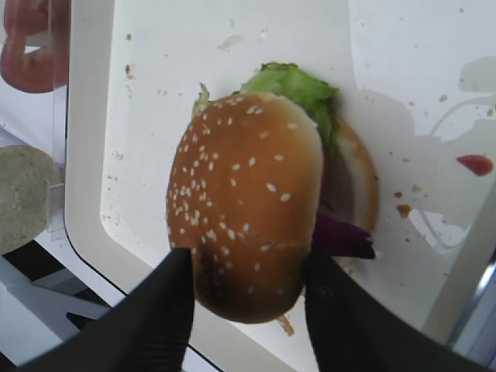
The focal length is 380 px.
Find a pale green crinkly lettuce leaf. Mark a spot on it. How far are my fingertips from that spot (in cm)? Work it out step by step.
Where the fingertips would meet: pixel (249, 279), depth ≈ 11.9 cm
Pale green crinkly lettuce leaf: pixel (283, 79), depth ≈ 16.9 cm
Forward = object depth - fingertip depth = 16.9 - 11.9 = 5.0 cm
Right of the fingertips ≈ 1.5 cm
Down from the fingertips ≈ -7.5 cm
Straight-line distance = √(forward² + right² + down²) = √(5.0² + 1.5² + (-7.5)²) = 9.1 cm
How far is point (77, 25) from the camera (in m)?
0.234
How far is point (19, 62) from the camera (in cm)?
24.7
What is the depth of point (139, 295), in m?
0.088
